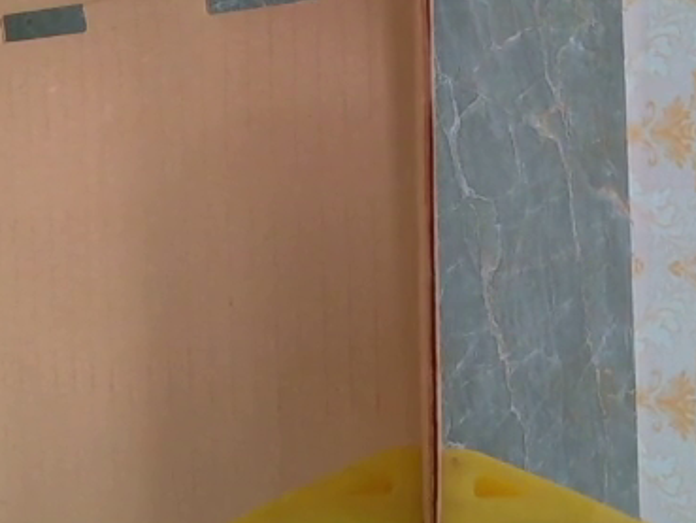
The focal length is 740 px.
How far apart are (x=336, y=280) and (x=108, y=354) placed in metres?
0.046

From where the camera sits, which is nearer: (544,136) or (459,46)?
(459,46)

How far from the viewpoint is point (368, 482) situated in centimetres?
8.3

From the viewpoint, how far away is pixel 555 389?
1.067 feet

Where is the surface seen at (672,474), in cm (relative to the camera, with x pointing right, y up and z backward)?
(17.3, -11.4, -38.2)

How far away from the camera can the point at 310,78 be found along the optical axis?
5.09 inches

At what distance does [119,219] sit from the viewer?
141 millimetres

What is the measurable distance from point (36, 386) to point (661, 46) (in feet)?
1.076

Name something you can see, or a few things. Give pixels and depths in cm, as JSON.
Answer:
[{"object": "paper box", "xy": [170, 291], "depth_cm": 14.0}]

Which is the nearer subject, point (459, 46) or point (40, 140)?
point (40, 140)

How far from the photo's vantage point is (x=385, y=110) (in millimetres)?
126

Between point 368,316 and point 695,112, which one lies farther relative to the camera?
point 695,112

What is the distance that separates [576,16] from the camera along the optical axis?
1.068 ft

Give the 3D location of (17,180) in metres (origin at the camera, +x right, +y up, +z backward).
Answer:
(-0.061, 0.015, -0.145)

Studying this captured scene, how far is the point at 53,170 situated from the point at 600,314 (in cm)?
27.9

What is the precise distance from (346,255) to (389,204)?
12 millimetres

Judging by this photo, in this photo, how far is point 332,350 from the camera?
13.4 centimetres

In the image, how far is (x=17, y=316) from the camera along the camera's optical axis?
0.485 ft
